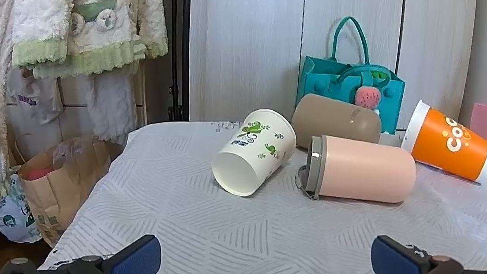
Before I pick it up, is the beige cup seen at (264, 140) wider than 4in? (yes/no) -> No
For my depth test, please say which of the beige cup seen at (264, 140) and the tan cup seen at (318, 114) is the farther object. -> I'd go with the tan cup.
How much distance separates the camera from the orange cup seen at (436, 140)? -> Maybe 408mm.
